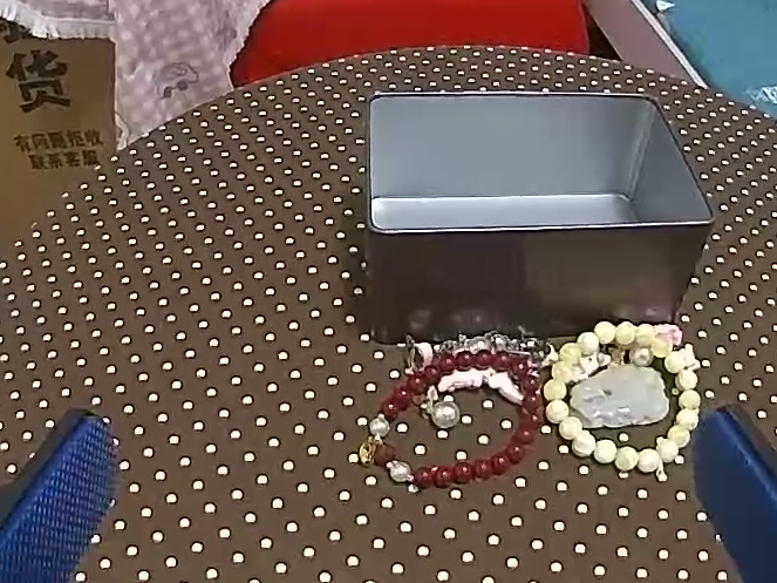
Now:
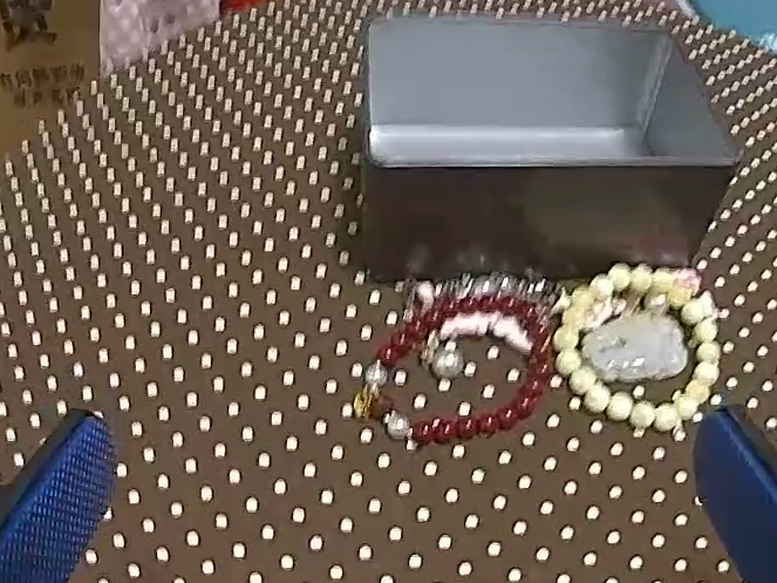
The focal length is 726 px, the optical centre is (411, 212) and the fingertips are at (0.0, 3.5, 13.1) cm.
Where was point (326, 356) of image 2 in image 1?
[333, 409]
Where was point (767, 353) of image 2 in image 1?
[747, 398]
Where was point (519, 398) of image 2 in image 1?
[511, 445]
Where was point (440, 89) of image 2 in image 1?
[438, 159]
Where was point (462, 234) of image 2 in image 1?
[459, 295]
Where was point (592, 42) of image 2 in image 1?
[580, 111]
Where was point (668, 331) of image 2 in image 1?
[651, 381]
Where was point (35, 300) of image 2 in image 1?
[62, 358]
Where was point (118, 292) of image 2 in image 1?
[141, 351]
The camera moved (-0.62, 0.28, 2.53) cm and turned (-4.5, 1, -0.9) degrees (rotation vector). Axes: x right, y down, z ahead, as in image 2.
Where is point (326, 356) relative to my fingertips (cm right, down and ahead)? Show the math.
In image 1: (333, 409)
Lens distortion: small
Corrected for the turn = (333, 409) rotated by (4.5, -1, 0.9) degrees = (319, 348)
Disparity in y = 348 - 356 = -8 px, too small to triangulate
Depth ~ 27.2 cm
Right of the camera ~ -3.3 cm
Down from the camera ~ 5.5 cm
Offset = (right, down, depth) - fingertips = (-3.3, 5.5, 27.2) - (0.0, 3.5, 13.1) = (-3.3, 2.0, 14.1) cm
Is that point where the fingertips would close? no
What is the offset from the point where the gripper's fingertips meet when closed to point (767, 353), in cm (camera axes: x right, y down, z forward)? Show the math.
In image 1: (747, 398)
Lens distortion: large, but it mostly cancels out here
Corrected for the turn = (747, 398) rotated by (4.5, -1, 0.9) degrees = (724, 342)
Disparity in x = 724 - 767 = -43 px
Pixels from centre = 724 - 411 = 313 px
Depth = (focal length * move right - pixels from centre * move ahead) / disparity = (726 * (-0.62) - 313 * 2.53) / (-43) = (-450.12 - 791.89) / (-43) = -1242.01 / (-43) = 28.9 cm
Right of the camera ~ 15.7 cm
Down from the camera ~ 6.2 cm
Offset = (right, down, depth) - fingertips = (15.7, 6.2, 28.9) - (0.0, 3.5, 13.1) = (15.7, 2.7, 15.8) cm
Is that point where the fingertips would close? no
